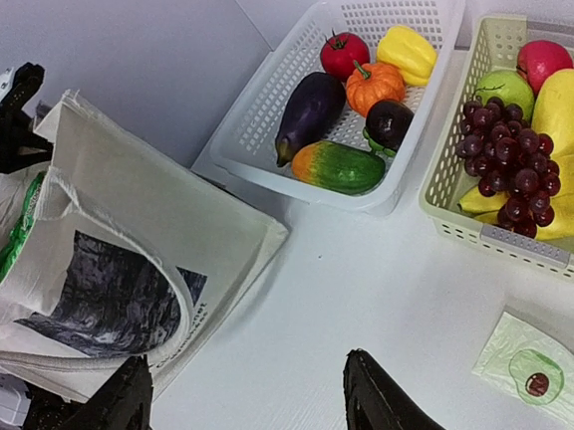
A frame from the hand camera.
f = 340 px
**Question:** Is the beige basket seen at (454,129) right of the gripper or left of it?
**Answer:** Right.

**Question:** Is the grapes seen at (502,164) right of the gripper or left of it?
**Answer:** Right.

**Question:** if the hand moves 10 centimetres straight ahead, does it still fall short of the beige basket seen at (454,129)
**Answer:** Yes.

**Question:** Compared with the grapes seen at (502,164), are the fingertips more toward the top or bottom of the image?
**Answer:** Bottom.

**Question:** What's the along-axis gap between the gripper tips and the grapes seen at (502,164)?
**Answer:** About 16.2 centimetres.

